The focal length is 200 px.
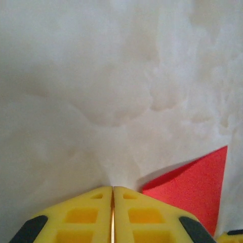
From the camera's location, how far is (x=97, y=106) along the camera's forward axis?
0.265 ft

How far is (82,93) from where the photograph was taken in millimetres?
75

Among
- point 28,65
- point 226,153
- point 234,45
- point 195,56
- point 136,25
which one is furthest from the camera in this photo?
point 226,153

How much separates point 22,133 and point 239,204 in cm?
22.9

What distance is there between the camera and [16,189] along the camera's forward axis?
6.7cm

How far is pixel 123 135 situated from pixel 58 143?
31 millimetres

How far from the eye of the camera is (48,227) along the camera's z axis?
57 mm

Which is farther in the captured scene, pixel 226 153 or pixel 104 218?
pixel 226 153

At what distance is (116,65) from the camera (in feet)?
0.270

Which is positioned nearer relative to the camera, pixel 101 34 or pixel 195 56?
pixel 101 34

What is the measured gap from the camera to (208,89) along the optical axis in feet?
0.423

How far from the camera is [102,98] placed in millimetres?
82

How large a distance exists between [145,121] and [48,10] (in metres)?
0.062

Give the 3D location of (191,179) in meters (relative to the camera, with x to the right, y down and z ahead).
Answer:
(0.048, 0.040, 0.138)

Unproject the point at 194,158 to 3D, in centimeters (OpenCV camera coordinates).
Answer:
(4.8, 2.5, 13.5)

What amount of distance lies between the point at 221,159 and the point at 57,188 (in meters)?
0.134

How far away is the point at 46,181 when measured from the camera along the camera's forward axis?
7.3 cm
